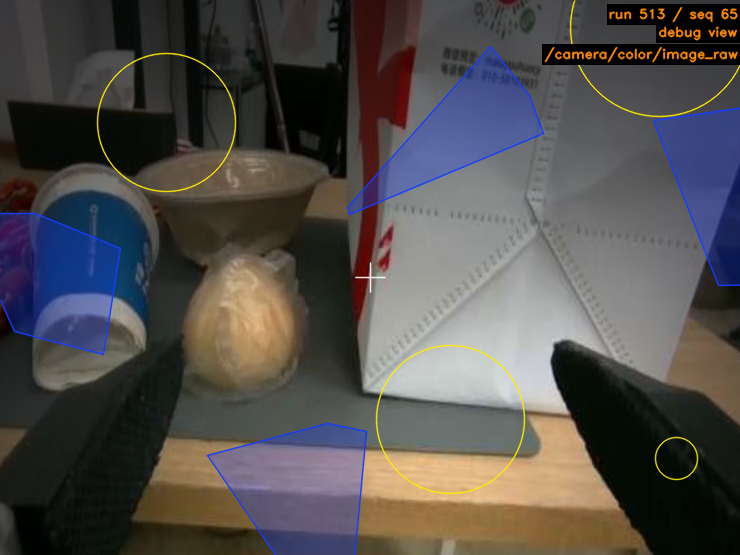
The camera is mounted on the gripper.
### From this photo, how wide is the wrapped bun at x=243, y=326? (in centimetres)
roughly 8.4 centimeters

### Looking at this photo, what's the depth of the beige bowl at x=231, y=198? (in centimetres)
roughly 40.8 centimeters

